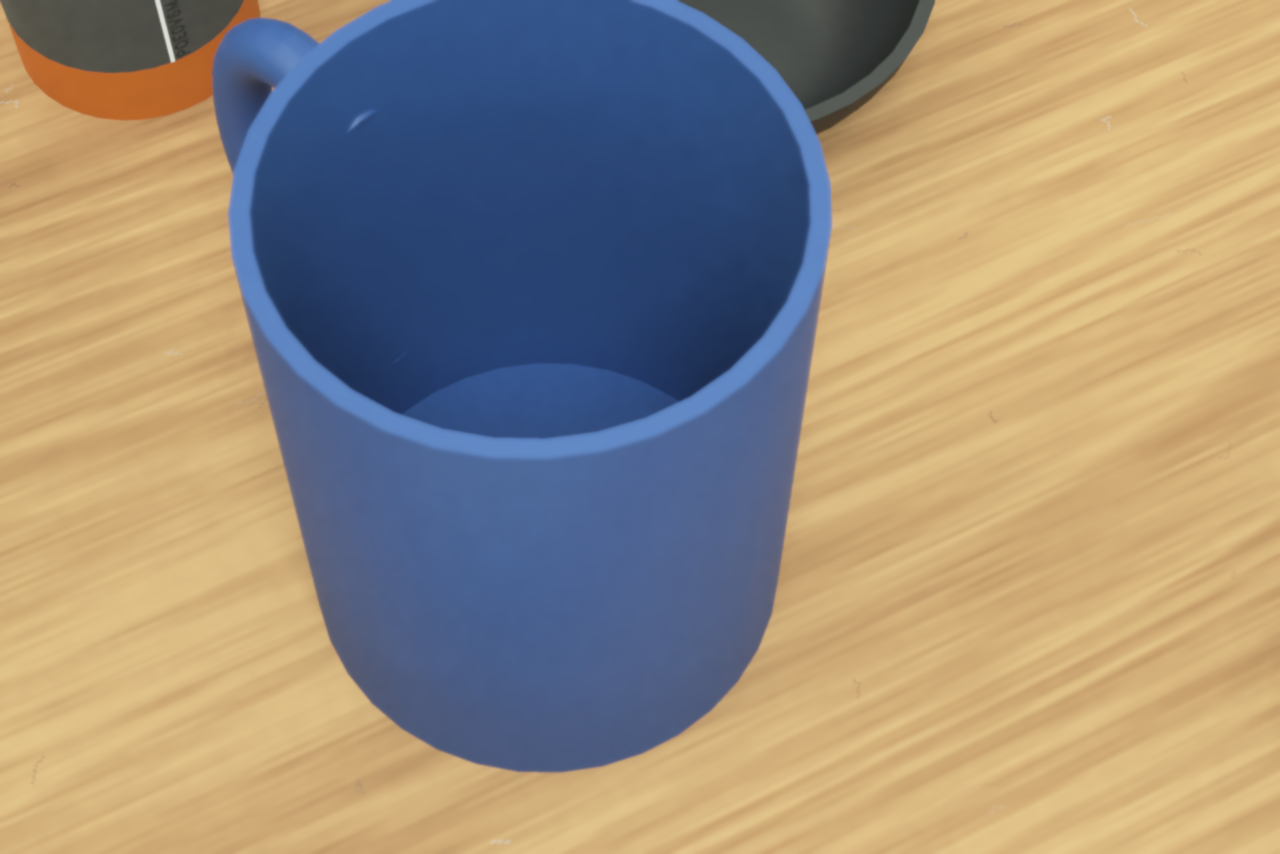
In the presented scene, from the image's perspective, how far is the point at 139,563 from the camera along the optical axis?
0.40 m

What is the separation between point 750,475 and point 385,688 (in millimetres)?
87

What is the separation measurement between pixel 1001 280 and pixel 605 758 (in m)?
0.13

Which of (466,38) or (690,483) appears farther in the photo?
(466,38)

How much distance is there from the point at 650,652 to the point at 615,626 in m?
0.01

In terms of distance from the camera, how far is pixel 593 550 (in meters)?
0.31

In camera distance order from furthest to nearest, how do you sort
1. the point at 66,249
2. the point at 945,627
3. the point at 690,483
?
the point at 66,249 > the point at 945,627 > the point at 690,483

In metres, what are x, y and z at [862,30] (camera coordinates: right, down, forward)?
(0.046, -0.081, 0.450)

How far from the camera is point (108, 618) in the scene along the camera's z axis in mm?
391

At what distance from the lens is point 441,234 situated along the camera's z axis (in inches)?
14.65

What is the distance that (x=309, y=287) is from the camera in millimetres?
348

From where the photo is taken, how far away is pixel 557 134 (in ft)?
1.17

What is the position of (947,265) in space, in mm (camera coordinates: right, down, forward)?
(61, -32, 433)

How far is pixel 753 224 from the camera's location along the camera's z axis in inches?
13.57

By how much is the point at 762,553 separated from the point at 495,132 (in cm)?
8.0

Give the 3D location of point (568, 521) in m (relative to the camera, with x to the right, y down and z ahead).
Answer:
(-0.010, 0.013, 0.300)

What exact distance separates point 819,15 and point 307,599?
0.17m

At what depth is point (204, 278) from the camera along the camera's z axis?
429 millimetres

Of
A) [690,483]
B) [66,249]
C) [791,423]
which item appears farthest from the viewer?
[66,249]

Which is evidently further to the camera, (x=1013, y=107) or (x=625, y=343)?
(x=1013, y=107)

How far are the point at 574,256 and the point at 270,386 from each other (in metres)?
0.09

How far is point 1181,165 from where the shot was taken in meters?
0.45
